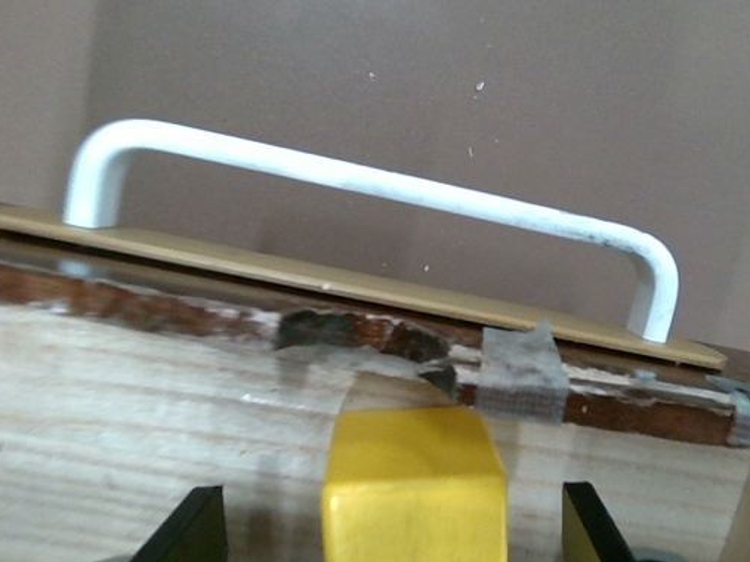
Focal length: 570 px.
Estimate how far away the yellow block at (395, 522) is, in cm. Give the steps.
Physical size ~ 4.7 cm
Edges: (324, 522), (506, 522)
Apparent size = 506 - 324 = 182 px
Depth = focal length * physical size / apparent size = 570 * 4.7 / 182 = 14.7 cm
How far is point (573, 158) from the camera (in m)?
0.299
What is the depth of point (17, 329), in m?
0.175
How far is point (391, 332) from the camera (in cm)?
13.5
